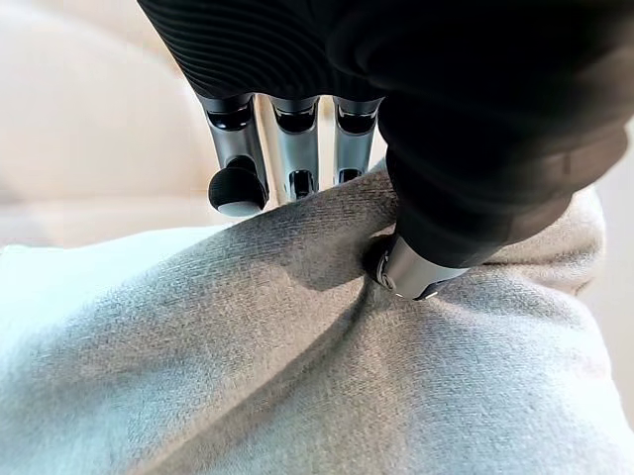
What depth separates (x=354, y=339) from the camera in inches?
3.87

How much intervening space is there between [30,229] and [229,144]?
268 millimetres

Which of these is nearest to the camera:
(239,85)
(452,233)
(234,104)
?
(452,233)

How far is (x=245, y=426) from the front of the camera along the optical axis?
94 millimetres

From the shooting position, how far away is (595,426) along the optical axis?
3.56 inches

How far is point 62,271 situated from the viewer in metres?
0.125

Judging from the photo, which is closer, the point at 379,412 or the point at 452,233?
the point at 452,233

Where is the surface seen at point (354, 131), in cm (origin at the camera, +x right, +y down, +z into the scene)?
(1.3, -5.2, 13.0)

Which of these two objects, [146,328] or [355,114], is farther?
[355,114]

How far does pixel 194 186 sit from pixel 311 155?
0.362m

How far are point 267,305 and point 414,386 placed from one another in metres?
0.052

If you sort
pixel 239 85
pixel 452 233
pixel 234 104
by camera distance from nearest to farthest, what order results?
pixel 452 233
pixel 239 85
pixel 234 104

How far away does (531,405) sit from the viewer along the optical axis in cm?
9.1

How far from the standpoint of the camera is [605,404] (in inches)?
3.74

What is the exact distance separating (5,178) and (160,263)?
0.973 ft

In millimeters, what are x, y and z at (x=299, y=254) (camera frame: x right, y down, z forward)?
(-7, 0, 87)

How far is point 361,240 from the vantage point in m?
0.093

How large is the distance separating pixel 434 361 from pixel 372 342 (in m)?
0.019

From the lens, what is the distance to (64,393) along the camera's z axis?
0.312 ft

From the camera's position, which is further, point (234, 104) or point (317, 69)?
point (234, 104)

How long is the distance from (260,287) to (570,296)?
0.346 feet

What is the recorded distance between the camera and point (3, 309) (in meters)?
0.114

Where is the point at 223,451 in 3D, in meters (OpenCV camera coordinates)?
(-0.030, 0.060, 0.092)
